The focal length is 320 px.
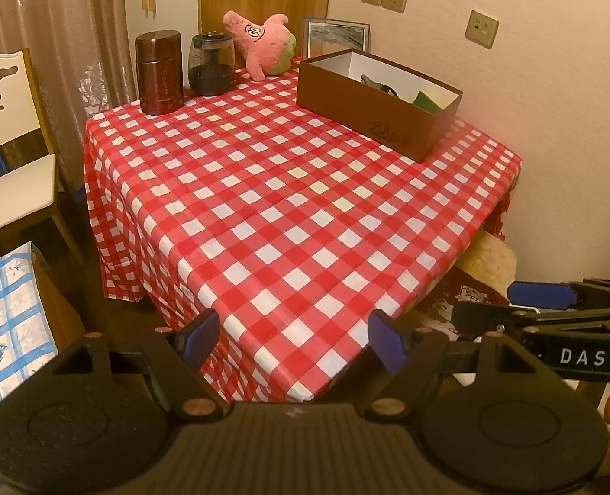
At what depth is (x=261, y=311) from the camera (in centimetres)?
37.7

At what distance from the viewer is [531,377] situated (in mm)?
62

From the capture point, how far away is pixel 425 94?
71.0cm

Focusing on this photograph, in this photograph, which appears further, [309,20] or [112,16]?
[112,16]

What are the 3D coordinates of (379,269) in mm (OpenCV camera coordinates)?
(103, 30, 440)

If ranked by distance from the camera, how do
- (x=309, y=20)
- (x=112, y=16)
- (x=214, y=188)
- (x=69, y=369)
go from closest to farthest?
1. (x=69, y=369)
2. (x=214, y=188)
3. (x=309, y=20)
4. (x=112, y=16)

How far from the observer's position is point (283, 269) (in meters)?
0.422

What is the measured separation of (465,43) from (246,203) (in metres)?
0.755

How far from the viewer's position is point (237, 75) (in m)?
0.833

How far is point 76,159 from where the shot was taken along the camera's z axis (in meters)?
1.360

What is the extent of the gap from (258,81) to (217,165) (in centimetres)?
41.1

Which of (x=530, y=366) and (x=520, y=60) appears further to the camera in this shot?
(x=520, y=60)

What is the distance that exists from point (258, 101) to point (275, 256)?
0.486 meters

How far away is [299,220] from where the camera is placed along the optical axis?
0.486 meters

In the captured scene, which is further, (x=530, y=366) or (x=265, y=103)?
(x=265, y=103)

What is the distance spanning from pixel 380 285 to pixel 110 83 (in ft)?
5.304

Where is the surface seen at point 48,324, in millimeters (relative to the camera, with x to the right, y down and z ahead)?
(-601, 189, 568)

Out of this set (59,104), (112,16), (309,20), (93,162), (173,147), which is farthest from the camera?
(59,104)

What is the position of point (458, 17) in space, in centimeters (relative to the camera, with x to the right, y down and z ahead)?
(43.3, -62.7, 65.0)

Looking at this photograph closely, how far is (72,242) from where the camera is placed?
3.519 feet

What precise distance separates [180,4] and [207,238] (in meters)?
0.770

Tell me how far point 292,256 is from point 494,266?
1.942 ft

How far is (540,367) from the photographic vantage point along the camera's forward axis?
2.58 inches
